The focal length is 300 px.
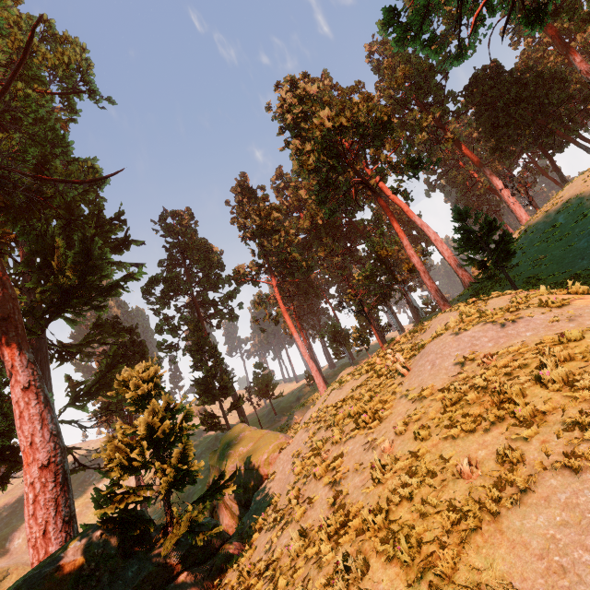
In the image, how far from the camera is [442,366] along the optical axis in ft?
29.0

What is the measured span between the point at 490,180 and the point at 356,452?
4262 cm

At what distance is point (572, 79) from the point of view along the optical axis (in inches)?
1973

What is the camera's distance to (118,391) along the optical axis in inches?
466

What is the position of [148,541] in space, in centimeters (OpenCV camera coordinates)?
(-510, 860, 1029)

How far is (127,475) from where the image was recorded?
1013cm

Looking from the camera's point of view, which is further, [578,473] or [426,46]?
[426,46]

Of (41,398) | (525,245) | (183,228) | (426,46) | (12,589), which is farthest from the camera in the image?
(183,228)

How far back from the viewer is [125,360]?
33.8 m

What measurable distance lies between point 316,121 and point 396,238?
55.3 ft

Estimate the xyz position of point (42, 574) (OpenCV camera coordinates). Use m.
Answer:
(-7.42, 8.23, 8.68)

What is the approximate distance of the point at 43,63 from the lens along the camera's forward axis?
23.9m

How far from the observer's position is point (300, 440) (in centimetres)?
1452

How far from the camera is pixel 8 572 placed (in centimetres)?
3988

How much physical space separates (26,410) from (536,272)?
28.7 m

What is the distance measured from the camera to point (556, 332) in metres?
7.44

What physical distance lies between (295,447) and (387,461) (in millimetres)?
9219

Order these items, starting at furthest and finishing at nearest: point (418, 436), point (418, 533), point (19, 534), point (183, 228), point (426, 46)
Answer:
point (19, 534) > point (183, 228) > point (426, 46) > point (418, 436) > point (418, 533)

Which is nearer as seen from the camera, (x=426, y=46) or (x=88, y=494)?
(x=426, y=46)

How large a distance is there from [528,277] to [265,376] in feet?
121

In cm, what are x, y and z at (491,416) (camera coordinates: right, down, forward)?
(390, 240, 584)

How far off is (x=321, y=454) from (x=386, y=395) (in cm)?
298

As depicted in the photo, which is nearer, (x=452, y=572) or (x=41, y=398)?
(x=452, y=572)
